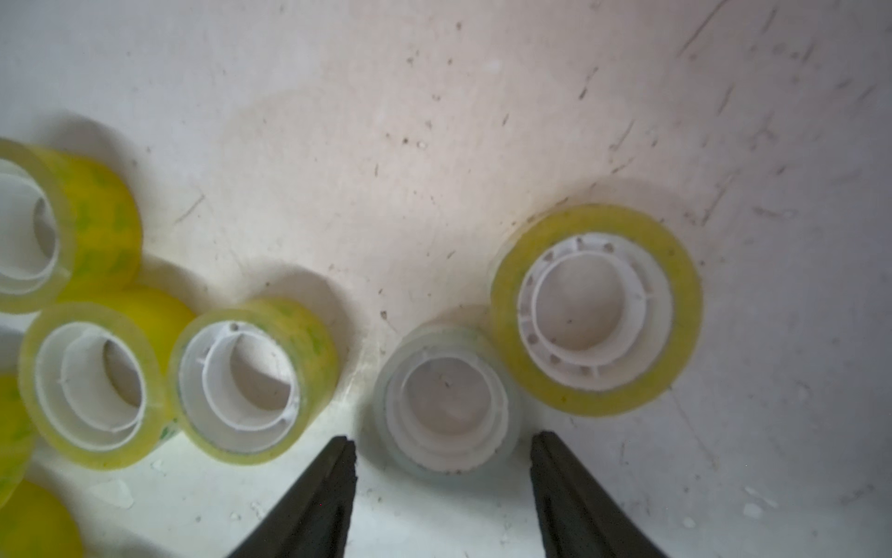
1. Are the gripper and the yellow-green tape roll seen at (x=252, y=384) aligned to within 50 mm? Return a boolean.
false
2. Up-down offset from the TCP line to the white core seen at (x=88, y=373), per the wrist camera in mm? Reply in plain English.
Jog 16 mm up.
3. How far is the white core seen at (x=88, y=373) in front of your fingers, counting only the direction they point in mm? Reply in plain English.
Roughly 13 mm ahead of the tips.
